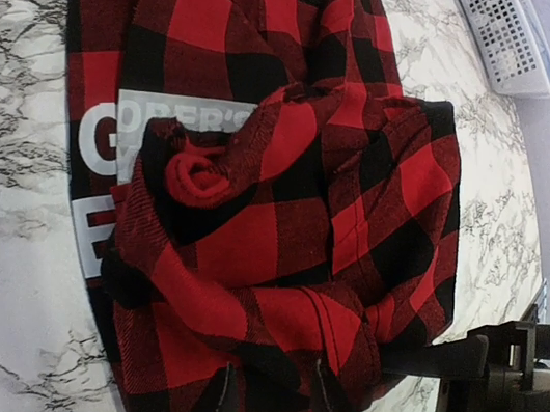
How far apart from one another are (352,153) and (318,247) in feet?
0.196

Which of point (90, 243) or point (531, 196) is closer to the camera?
point (90, 243)

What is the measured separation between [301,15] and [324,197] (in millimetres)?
151

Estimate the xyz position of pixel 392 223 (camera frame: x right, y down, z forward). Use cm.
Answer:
(7.6, 1.2, 21.9)

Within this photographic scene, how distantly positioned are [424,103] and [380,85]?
0.169ft

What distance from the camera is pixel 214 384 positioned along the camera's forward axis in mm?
80

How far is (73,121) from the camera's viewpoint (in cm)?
14.2

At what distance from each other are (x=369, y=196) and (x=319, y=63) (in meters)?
0.095

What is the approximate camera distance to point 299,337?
0.474ft

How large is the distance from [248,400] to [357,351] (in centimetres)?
6.1

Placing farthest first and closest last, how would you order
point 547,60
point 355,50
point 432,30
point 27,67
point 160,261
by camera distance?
1. point 547,60
2. point 432,30
3. point 355,50
4. point 27,67
5. point 160,261

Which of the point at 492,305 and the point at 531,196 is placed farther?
the point at 531,196

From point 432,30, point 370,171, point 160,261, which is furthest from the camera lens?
point 432,30

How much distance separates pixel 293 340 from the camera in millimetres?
144

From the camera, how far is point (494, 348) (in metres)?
0.142

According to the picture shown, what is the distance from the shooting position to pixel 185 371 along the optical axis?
13.8 cm

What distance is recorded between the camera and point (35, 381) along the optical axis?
0.124 metres

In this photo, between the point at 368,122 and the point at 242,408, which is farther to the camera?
the point at 368,122

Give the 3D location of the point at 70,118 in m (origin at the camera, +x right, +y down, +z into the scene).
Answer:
(-0.096, -0.041, 0.142)

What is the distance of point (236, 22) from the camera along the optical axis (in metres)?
0.193

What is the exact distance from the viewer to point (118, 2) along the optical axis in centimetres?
15.4

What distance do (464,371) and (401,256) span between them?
0.307ft

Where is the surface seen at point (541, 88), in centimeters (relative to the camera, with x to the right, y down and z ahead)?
(40.0, -17.3, 40.0)
